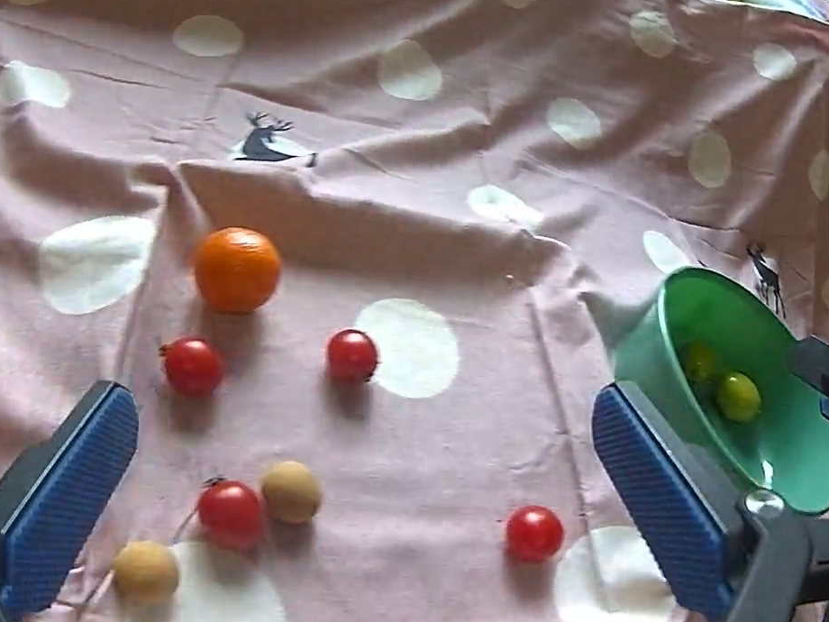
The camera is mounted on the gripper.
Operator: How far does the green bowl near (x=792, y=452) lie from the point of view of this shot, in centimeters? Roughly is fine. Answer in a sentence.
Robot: The camera is separated from the green bowl near (x=792, y=452) by 31cm.
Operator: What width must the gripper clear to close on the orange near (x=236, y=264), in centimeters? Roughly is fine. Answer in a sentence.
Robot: A gripper closing on the orange near (x=236, y=264) needs an opening of about 5cm.
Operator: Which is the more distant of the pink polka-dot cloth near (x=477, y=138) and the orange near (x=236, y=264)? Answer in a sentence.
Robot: Of the pink polka-dot cloth near (x=477, y=138) and the orange near (x=236, y=264), the more remote from the camera is the pink polka-dot cloth.
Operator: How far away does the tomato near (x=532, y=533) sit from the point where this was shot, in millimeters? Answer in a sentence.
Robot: The depth of the tomato near (x=532, y=533) is 232mm.
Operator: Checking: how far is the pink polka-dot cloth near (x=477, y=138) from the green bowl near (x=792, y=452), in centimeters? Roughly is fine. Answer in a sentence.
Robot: The real-world distance between the pink polka-dot cloth near (x=477, y=138) and the green bowl near (x=792, y=452) is approximately 40cm.
